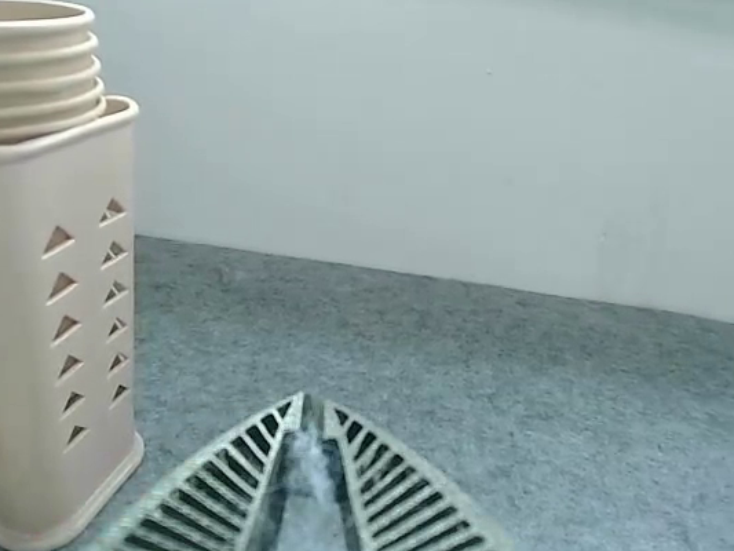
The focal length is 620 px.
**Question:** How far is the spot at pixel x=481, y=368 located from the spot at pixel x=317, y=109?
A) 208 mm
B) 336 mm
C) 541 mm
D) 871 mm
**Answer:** A

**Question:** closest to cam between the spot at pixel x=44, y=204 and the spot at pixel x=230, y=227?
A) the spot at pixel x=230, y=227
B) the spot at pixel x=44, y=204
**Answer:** B

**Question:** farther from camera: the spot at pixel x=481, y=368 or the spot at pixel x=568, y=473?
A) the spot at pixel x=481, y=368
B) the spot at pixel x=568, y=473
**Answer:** A

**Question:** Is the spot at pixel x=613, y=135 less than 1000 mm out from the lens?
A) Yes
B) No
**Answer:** A

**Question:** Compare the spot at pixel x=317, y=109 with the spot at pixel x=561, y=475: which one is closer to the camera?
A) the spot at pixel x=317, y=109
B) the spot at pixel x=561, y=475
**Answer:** B

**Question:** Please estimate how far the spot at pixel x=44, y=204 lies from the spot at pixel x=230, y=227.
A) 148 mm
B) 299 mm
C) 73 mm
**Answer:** B

